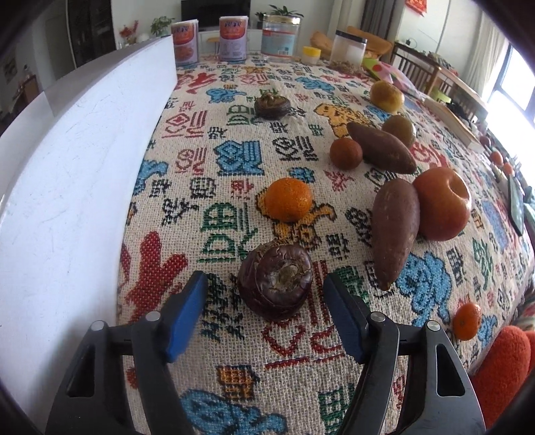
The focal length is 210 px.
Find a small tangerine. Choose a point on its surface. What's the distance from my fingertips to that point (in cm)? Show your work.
Where the fingertips would meet: pixel (264, 275), depth: about 13.1 cm
Small tangerine: pixel (288, 200), depth: about 13.5 cm
Ahead = object depth - fingertip depth = 13.5 - 13.1 = 0.4 cm
Right of the fingertips: about 1.6 cm
Down from the fingertips: about -4.8 cm
Total distance = sqrt(ahead^2 + right^2 + down^2) = sqrt(0.4^2 + 1.6^2 + (-4.8)^2) = 5.1 cm
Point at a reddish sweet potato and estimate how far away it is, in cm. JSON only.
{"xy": [394, 231], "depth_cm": 11.6}
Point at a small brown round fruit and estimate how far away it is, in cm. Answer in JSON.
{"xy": [345, 153], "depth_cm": 17.0}
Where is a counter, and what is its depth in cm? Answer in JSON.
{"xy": [233, 141], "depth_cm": 19.7}
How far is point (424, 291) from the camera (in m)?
0.123
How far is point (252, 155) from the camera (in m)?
0.186
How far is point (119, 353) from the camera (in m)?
0.057
